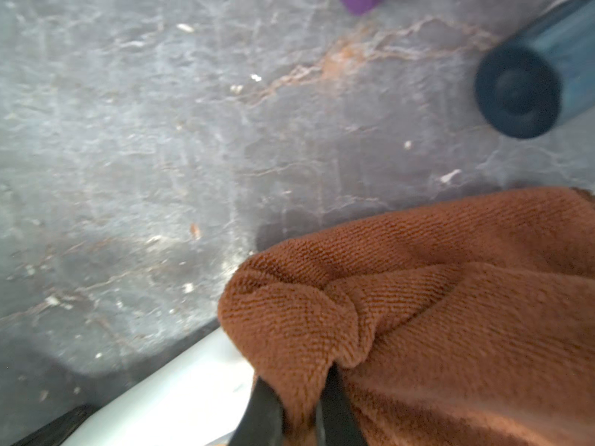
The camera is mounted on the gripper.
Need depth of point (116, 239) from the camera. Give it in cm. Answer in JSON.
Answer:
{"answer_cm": 10.4}
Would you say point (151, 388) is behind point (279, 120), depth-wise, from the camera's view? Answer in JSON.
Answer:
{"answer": true}
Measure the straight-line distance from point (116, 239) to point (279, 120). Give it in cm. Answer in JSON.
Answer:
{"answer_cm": 8.1}
